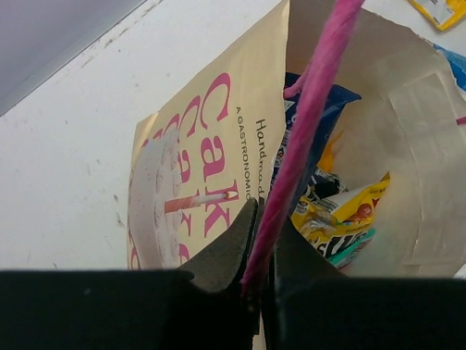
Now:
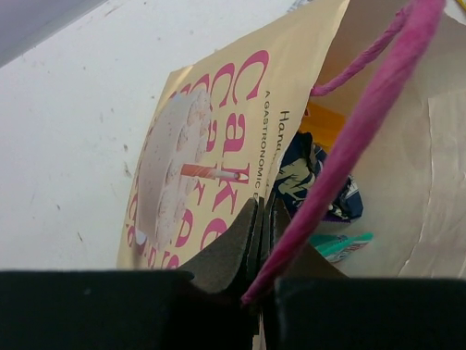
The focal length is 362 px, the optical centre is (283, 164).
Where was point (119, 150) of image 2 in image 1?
[110, 201]
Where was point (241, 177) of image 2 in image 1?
moved
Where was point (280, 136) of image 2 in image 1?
moved
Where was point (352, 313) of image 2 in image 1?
on the gripper
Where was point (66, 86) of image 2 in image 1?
[50, 142]
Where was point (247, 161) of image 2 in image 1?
moved
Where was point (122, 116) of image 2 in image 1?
[109, 166]
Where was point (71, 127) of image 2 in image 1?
[60, 183]
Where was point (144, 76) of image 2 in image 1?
[126, 124]
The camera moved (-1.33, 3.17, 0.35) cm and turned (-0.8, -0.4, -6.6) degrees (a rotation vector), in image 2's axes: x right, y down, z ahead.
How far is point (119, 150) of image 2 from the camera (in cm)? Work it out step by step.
In image 1: (110, 201)
Lens distortion: small
Without the rotation = (110, 201) rotated by (0.8, 0.4, 6.6) degrees = (110, 176)
Parallax in y = 176 - 150 = 26 px
Pixels from centre = 176 - 164 = 12 px
Depth = (focal length × move down - pixels from centre × move ahead) / parallax = (362 × 3.17 - 12 × 0.35) / 26 = (1147.54 - 4.2) / 26 = 1143.34 / 26 = 44.0 cm
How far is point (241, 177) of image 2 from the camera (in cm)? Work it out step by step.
In image 1: it moved, so can't triangulate
Depth ≈ 15.9 cm
